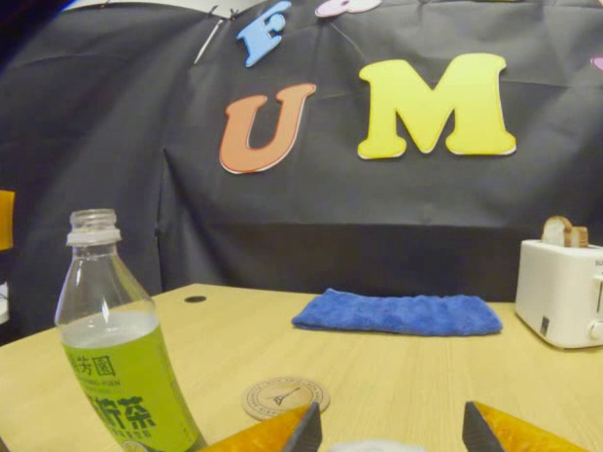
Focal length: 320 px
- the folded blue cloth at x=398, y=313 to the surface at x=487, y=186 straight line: 34.1 cm
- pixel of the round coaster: x=285, y=397
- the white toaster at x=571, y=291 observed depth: 27.5 cm
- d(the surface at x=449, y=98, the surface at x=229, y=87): 74.9 cm
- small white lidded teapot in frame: no
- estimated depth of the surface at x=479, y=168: 54.3 cm
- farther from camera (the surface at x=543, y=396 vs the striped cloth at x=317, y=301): can't see any striped cloth
